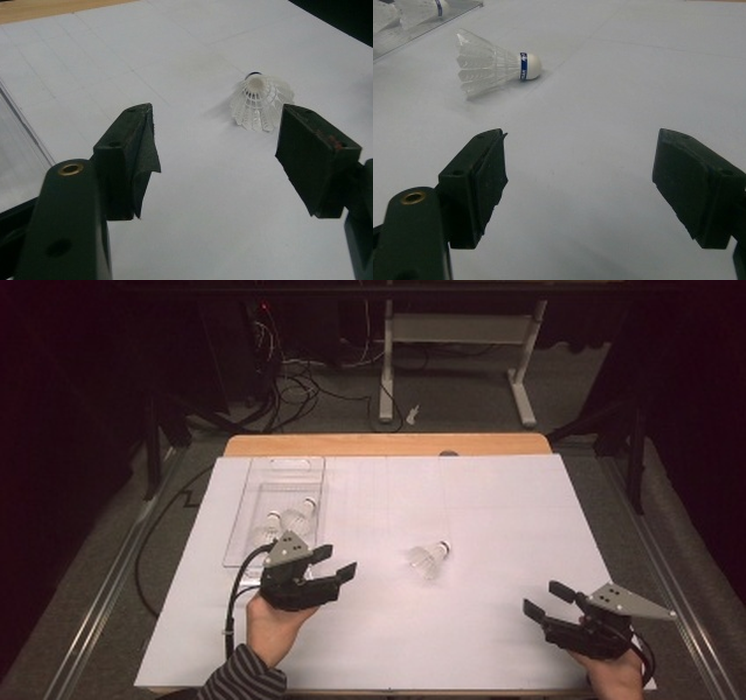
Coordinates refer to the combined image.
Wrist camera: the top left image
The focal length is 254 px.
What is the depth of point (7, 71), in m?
0.26
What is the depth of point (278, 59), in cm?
37.6
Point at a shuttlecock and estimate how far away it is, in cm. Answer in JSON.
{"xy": [260, 100], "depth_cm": 29.5}
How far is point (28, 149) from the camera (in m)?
0.21
